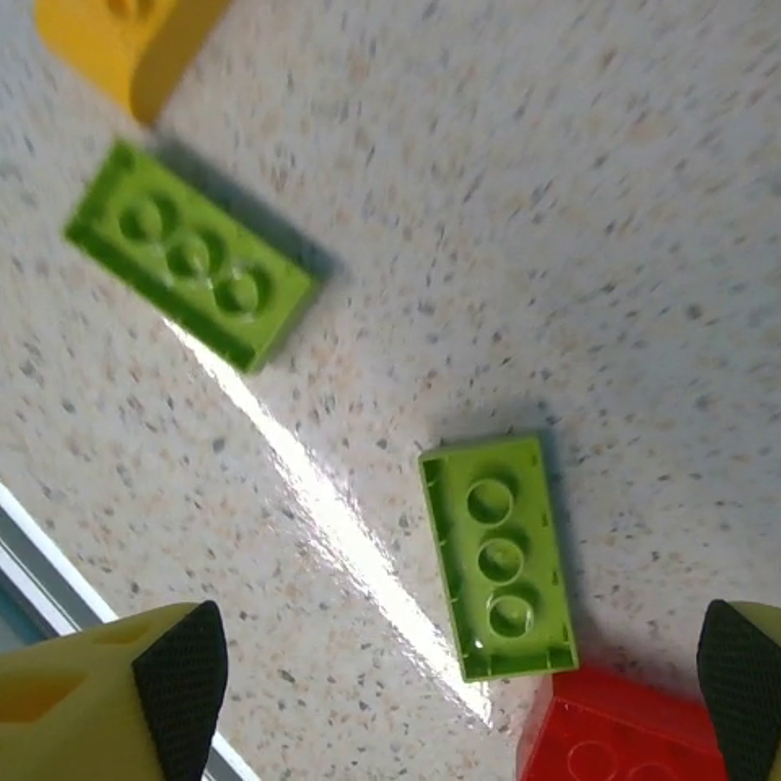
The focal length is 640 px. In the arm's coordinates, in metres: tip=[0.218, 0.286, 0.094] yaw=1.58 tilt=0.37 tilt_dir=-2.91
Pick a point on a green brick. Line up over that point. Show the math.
Green brick: at (213, 277)
Spot straight below the gripper: (486, 500)
Error right in the image ≈ -0.071 m
Error up in the image ≈ 0.060 m
Image right, in the arm's axes = (cos(yaw), sin(yaw)) = (cos(1.58), sin(1.58)) = (-0.009, 1.000)
Image up, in the arm's axes = (-sin(yaw), cos(yaw)) = (-1.000, -0.009)
Move = error right × image right + error up × image up = -0.071 × (-0.009, 1.000) + 0.060 × (-1.000, -0.009) = (-0.059, -0.072) m
Goal = tip + move = (0.218, 0.286) + (-0.059, -0.072) = (0.159, 0.214) m
Length of the move = √((-0.059)² + (-0.072)²) = 0.093 m
Lined up before moving (within 0.02 m)? 0.093 ≥ 0.02, so no
